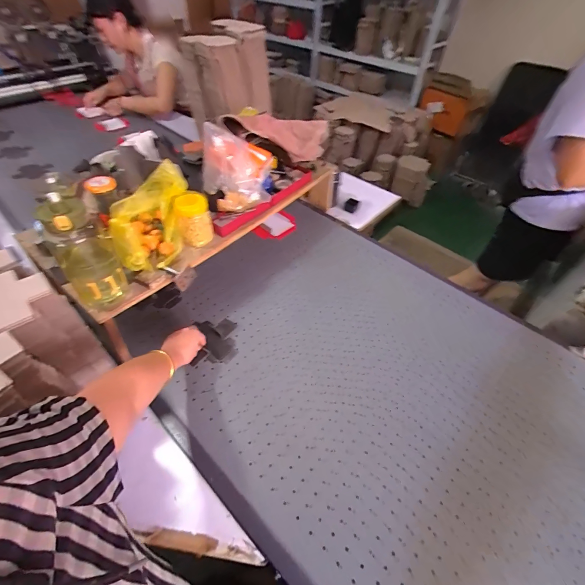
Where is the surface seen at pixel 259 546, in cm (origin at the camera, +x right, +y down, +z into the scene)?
(-5.7, 44.1, 53.3)

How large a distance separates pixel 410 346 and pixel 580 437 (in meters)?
0.390

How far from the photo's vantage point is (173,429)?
655 millimetres

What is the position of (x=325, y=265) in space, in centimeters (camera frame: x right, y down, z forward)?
(10.9, -8.8, 99.4)

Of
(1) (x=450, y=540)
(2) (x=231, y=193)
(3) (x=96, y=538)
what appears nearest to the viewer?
(3) (x=96, y=538)

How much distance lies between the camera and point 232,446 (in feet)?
2.065

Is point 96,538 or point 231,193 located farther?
point 231,193

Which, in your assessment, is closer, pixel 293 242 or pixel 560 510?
pixel 560 510

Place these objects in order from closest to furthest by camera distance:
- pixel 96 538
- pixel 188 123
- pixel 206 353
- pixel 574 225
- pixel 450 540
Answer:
1. pixel 96 538
2. pixel 450 540
3. pixel 206 353
4. pixel 574 225
5. pixel 188 123

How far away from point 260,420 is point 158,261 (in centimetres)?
42.9

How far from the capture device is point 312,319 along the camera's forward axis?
842 mm

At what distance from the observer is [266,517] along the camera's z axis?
21.73 inches

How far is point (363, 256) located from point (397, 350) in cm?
35.0

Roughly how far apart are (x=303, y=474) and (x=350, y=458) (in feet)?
0.330

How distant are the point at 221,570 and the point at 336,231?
1.195 metres

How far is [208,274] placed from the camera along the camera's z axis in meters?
0.964

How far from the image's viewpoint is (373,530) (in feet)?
1.786

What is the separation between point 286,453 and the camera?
2.043 feet

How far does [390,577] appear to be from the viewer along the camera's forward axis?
0.506m

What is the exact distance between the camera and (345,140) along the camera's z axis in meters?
2.481

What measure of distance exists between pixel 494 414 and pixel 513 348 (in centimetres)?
21.2

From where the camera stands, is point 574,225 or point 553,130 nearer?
point 553,130

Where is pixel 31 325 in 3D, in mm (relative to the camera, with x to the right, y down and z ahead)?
(-380, 48, 450)
